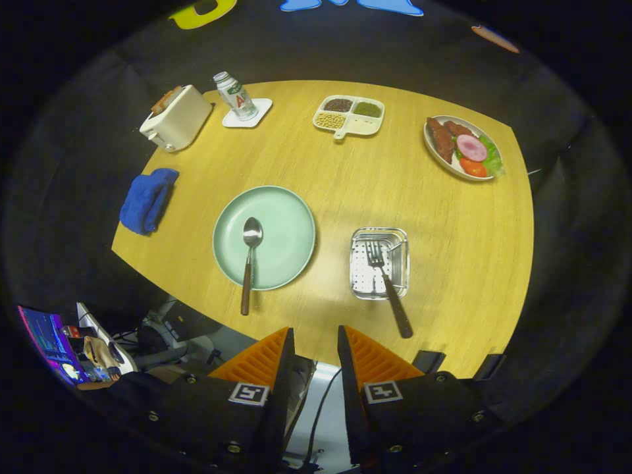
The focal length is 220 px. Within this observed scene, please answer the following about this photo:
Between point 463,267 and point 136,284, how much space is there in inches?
61.89

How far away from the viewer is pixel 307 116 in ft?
1.57

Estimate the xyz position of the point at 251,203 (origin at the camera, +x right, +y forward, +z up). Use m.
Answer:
(-0.132, 0.422, 0.079)

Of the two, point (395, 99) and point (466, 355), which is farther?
point (395, 99)

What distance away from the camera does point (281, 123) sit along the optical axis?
486 mm

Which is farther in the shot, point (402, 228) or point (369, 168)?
point (369, 168)

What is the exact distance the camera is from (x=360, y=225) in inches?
15.09

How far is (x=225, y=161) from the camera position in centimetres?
48.2

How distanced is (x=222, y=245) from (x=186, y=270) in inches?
4.95

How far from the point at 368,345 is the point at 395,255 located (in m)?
0.27

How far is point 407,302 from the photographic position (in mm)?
330

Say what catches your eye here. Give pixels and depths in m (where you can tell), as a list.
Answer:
- green plate (281,224): 0.403 m
- wooden table (465,263): 0.327 m
- wire cutlery holder (364,279)
- blue cloth (147,199): 0.419 m

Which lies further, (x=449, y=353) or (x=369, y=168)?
(x=369, y=168)

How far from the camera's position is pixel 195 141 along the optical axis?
1.747 ft

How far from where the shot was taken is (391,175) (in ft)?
1.31

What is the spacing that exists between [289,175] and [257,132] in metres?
0.20

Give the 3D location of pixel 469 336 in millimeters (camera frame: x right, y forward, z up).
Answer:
(290, 287, -209)

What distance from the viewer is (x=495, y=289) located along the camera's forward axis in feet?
0.98
